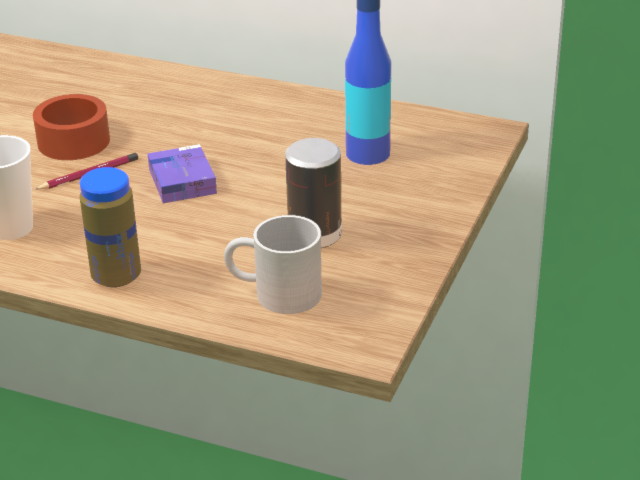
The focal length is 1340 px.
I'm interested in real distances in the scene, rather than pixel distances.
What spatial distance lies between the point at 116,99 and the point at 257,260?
54.8 centimetres

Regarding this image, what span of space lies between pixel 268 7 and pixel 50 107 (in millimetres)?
401

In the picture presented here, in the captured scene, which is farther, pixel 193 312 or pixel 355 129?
pixel 355 129

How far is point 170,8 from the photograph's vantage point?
212.8 centimetres

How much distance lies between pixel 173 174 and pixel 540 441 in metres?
1.21

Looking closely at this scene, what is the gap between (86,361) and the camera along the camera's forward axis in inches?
104.80

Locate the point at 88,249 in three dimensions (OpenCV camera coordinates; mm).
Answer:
(-268, 11, 1551)

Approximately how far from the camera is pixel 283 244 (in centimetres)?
155.7

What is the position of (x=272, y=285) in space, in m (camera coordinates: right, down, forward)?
(-0.053, 0.051, 1.506)

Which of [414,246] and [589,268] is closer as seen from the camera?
[414,246]

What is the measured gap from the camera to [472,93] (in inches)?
79.05

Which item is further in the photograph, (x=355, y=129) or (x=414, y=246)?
(x=355, y=129)

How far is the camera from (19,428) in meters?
2.70

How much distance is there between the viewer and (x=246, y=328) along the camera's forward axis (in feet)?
4.93

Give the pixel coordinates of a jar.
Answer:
[110, 227]

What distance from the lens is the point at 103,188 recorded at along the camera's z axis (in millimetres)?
1500

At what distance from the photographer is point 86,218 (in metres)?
1.52

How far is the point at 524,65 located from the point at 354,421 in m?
0.82
